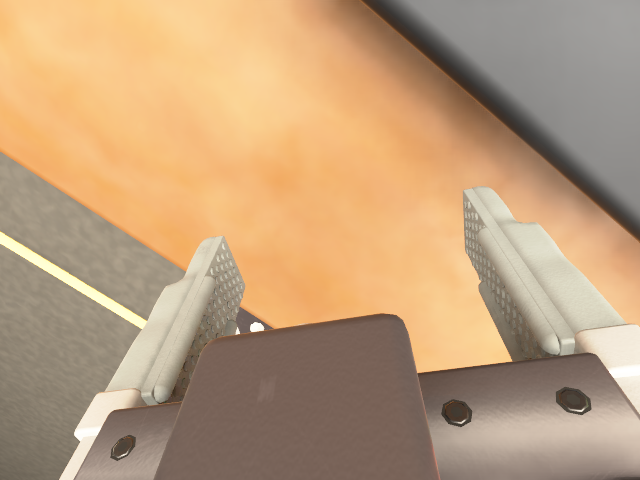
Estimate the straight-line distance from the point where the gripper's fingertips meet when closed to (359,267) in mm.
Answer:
57

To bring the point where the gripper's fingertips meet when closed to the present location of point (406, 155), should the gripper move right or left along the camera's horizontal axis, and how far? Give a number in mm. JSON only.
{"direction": "right", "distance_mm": 29}

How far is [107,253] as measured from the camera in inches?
53.37

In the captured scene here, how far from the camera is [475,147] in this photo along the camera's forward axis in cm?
16.6

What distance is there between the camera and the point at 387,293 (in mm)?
217

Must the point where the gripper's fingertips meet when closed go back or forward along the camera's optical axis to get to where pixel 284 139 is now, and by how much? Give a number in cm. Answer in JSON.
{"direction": "forward", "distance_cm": 2.3}

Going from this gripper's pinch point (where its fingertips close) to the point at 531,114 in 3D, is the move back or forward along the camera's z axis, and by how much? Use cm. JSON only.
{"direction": "back", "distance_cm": 4.8}

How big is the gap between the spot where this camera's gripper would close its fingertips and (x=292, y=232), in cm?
5.6

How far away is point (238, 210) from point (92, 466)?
149 mm

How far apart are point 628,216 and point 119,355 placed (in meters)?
1.901

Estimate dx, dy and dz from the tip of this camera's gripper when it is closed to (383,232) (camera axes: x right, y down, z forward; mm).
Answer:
(23, -5, 39)

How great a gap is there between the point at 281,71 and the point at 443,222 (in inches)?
4.05

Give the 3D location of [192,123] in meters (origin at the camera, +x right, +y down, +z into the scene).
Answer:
(-0.062, -0.057, 0.186)

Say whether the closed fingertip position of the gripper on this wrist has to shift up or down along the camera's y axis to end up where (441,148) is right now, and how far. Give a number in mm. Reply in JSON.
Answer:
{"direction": "up", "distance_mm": 41}

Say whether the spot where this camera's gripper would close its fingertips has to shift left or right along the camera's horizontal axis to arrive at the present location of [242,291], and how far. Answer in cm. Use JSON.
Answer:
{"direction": "left", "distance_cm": 4.4}

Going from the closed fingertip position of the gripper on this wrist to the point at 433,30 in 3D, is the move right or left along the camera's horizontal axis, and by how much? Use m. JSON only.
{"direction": "right", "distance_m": 0.021}

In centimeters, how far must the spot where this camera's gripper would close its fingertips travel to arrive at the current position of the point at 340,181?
4.1

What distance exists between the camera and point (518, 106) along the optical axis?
0.110m

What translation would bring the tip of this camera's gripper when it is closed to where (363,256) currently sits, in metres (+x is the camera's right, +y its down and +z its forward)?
(0.014, 0.008, 0.049)

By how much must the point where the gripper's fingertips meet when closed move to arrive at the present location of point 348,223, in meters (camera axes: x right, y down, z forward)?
(0.005, -0.009, 0.040)
